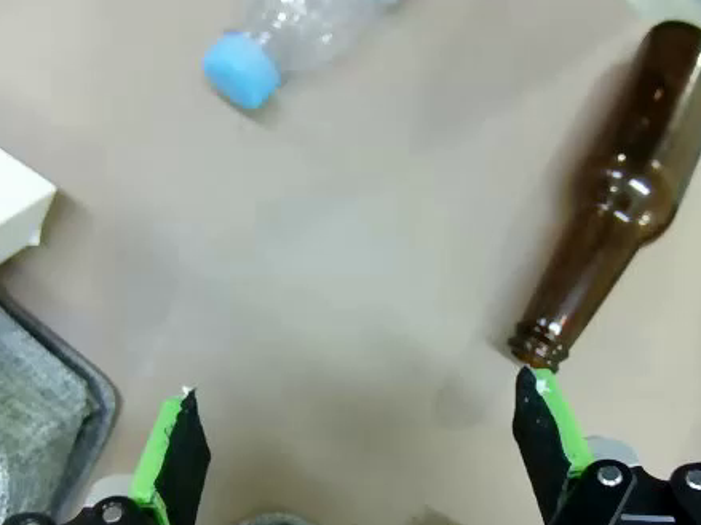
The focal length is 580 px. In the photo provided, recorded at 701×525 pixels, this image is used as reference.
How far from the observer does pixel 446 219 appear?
10.45 inches

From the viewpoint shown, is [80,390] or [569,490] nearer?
[569,490]

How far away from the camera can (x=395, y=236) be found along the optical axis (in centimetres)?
26.1

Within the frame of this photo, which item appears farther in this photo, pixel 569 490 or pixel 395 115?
pixel 395 115

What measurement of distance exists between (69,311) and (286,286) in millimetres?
98

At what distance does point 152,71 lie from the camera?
0.252 meters

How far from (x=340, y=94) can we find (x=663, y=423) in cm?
23.8

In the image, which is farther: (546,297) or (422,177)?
(422,177)

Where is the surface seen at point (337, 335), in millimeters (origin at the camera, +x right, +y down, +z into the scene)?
(-5, 32, 253)

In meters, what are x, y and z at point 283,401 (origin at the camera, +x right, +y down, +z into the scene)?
(-0.029, 0.060, 0.246)

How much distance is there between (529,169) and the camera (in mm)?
274

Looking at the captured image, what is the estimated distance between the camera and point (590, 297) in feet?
0.763

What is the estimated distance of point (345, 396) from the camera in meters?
0.251

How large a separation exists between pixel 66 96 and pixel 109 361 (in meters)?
0.125

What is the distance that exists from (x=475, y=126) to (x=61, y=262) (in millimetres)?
203

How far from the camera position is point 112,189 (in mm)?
244

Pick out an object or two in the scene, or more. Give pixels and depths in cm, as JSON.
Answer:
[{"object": "brown bottle", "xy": [620, 193], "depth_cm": 23.3}]

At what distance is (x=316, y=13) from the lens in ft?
0.760
